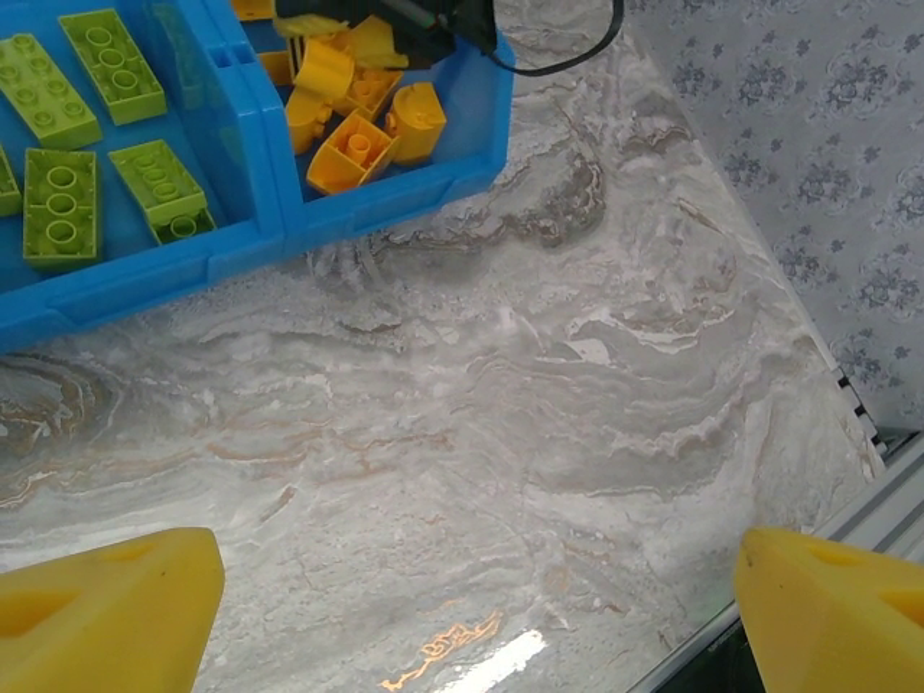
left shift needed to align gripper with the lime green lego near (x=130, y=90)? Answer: Yes.
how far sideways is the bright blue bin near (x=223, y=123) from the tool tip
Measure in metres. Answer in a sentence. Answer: Relative to the jaws, the side-to-side position of the bright blue bin near (x=223, y=123) is 0.124 metres to the left.
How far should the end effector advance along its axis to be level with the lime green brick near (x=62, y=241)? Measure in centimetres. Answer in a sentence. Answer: For the fingertips to be even with the lime green brick near (x=62, y=241), the arm must advance 22.2 centimetres.
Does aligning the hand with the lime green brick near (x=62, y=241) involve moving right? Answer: No.
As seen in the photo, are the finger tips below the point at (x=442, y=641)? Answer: No.
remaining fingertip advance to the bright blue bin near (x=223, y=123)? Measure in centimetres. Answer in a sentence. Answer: Moving straight along its axis, the tool tip reaches the level of the bright blue bin near (x=223, y=123) after 22.5 centimetres.
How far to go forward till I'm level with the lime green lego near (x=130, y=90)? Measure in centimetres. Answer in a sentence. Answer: Along the tool axis, the lime green lego near (x=130, y=90) sits beyond the tool tip by 28.9 centimetres.
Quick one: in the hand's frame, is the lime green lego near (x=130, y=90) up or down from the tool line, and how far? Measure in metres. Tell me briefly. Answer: The gripper should go 0.066 metres up.
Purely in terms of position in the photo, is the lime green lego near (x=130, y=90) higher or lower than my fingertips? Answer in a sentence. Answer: In the photo, the lime green lego near (x=130, y=90) appears higher than the fingertips.
